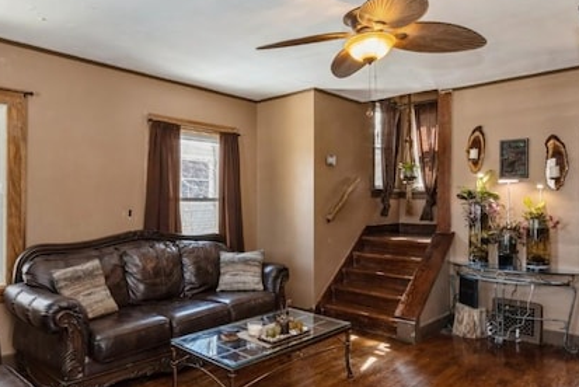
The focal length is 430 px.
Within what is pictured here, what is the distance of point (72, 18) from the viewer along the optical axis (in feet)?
10.1

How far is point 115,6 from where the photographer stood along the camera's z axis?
2.91 m

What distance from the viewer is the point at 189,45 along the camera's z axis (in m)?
3.68

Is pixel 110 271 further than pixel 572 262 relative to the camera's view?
No

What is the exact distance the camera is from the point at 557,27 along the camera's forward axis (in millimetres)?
3505

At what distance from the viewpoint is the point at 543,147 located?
462 cm

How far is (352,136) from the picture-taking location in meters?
5.88

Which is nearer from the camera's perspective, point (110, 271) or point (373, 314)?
point (110, 271)

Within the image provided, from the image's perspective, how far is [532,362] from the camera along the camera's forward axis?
13.0 feet

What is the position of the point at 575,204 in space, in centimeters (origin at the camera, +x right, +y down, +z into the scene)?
(274, 11, 446)

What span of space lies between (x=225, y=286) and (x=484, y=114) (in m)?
3.39

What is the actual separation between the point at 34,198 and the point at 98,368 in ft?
5.34

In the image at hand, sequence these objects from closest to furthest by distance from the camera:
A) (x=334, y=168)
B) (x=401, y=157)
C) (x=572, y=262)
(x=572, y=262)
(x=334, y=168)
(x=401, y=157)

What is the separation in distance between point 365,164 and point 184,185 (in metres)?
2.61

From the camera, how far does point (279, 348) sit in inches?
111

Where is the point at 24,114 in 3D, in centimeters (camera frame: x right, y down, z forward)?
(-226, -67, 350)

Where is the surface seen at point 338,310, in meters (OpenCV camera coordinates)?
(0.55, 1.36, 5.01)

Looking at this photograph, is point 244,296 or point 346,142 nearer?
point 244,296

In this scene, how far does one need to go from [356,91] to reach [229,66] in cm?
183

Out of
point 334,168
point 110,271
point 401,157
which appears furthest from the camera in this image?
point 401,157

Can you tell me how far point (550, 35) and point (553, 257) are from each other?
2.15m

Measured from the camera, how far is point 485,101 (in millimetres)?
5007

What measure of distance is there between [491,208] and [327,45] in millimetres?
2518
